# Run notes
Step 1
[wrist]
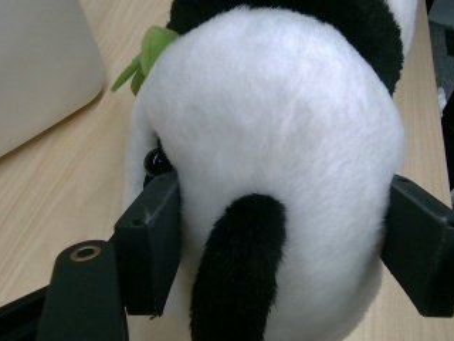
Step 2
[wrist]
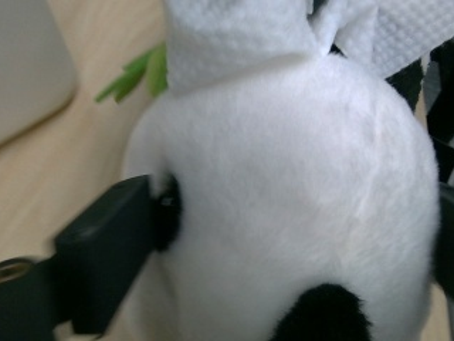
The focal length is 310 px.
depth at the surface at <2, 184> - 20 cm
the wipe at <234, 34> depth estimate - 8 cm
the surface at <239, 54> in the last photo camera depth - 8 cm
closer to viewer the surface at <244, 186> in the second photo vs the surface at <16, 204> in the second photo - The surface at <244, 186> in the second photo
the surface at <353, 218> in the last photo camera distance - 6 cm
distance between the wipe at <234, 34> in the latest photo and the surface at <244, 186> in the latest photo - 4 cm
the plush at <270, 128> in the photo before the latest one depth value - 7 cm
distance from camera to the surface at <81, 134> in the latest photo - 22 cm
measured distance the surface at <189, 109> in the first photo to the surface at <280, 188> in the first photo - 3 cm
